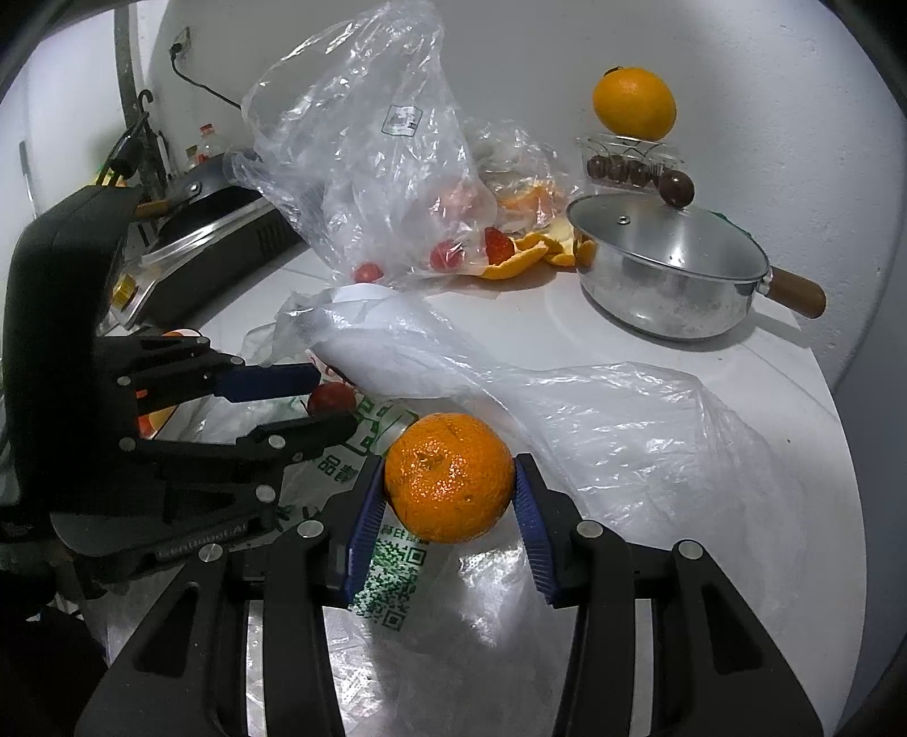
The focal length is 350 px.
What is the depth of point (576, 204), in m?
0.25
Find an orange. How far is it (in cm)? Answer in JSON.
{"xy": [448, 469], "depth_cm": 9.9}
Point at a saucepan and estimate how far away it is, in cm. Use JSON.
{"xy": [678, 275], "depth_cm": 16.9}
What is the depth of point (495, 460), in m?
0.10
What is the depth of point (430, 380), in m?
0.14
